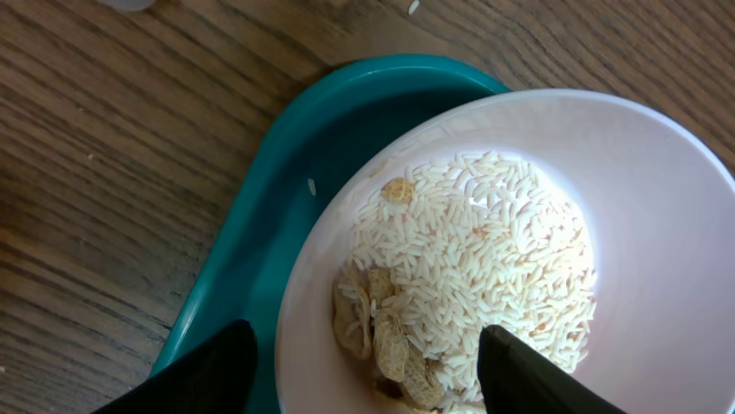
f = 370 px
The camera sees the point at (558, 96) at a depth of 8.0 centimeters.
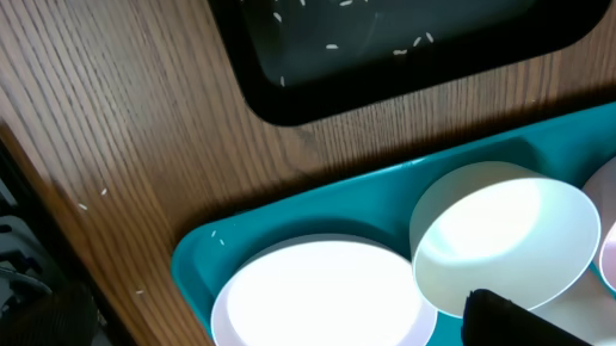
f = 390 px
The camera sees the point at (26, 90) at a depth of 22.9 centimeters.
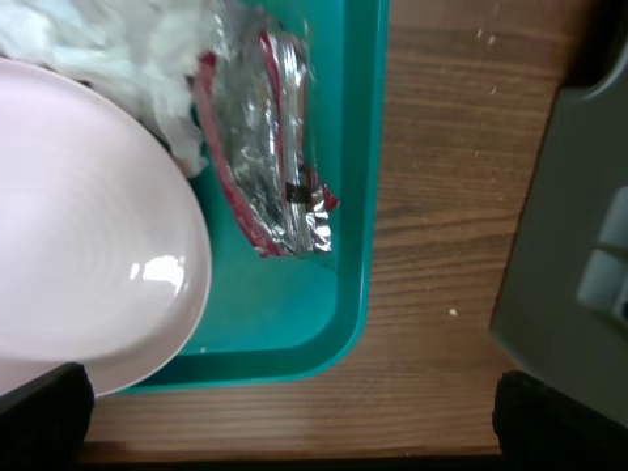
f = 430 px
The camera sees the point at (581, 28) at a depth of 21.4 centimeters.
